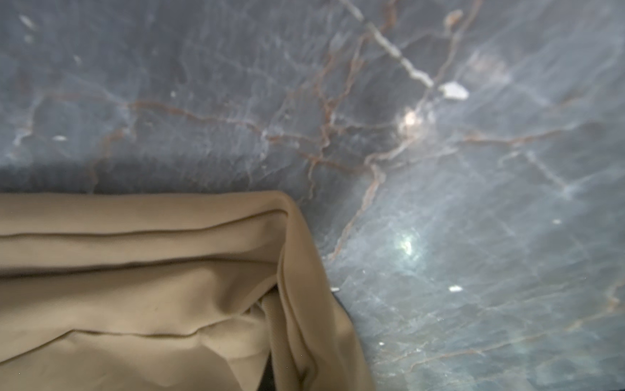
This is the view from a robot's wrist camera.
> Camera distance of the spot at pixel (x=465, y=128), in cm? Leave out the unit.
6.0
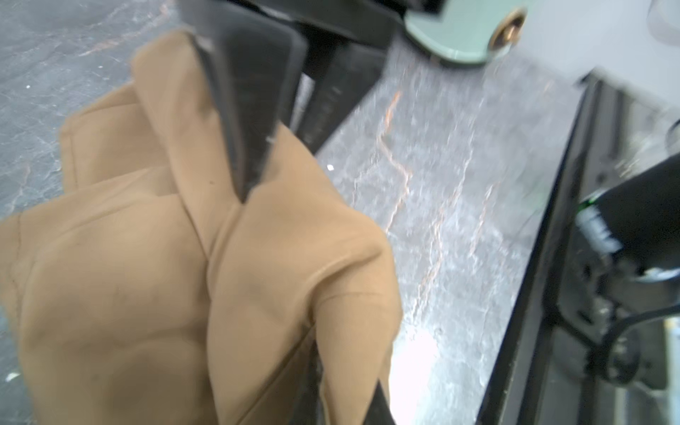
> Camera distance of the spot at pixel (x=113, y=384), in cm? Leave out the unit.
9.9
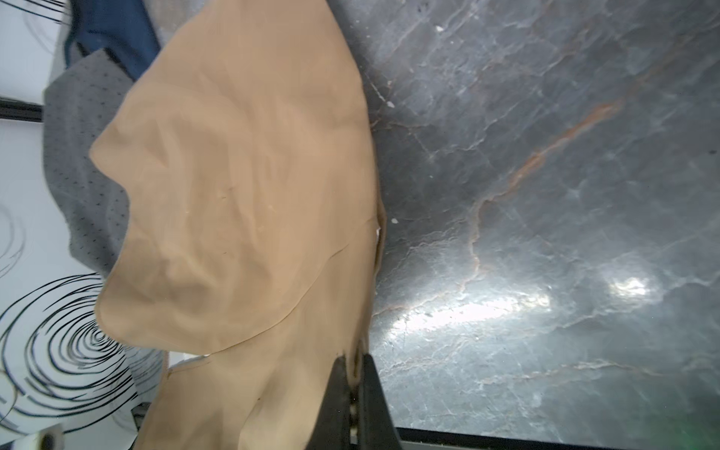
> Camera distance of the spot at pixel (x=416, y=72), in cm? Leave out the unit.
16.7
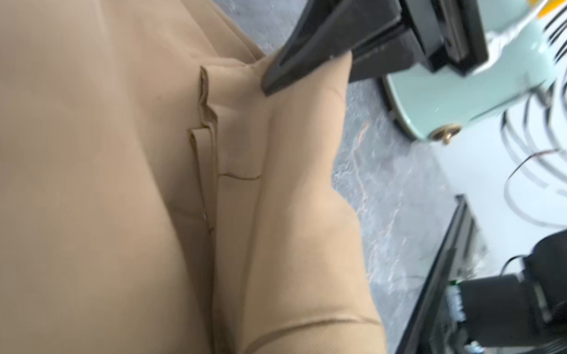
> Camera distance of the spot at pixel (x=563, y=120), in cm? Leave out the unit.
49.0
